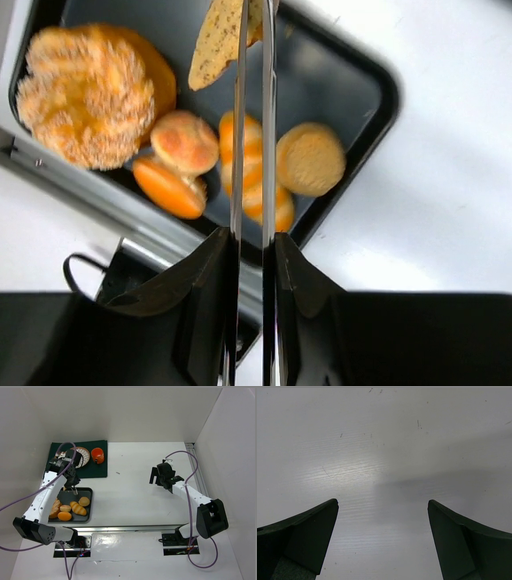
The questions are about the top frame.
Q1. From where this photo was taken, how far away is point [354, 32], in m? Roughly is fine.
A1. ~0.31 m

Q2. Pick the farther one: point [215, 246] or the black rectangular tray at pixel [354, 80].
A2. the black rectangular tray at pixel [354, 80]

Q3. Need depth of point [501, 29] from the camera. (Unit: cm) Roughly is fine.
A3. ~29 cm

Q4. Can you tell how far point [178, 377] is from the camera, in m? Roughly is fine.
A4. ~0.07 m

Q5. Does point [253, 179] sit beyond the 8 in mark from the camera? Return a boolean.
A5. true

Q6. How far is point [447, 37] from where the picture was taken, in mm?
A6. ~297 mm

